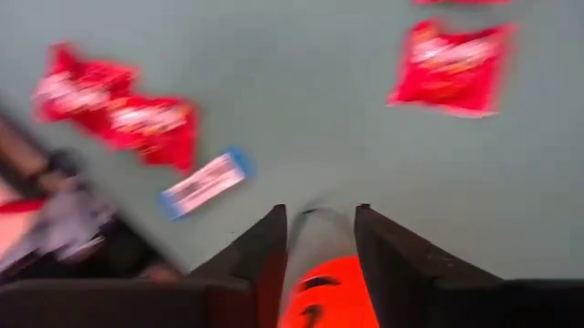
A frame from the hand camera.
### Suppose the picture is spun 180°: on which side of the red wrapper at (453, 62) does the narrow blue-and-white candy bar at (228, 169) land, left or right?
right

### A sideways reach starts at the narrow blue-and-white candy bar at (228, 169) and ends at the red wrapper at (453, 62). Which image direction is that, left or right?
right

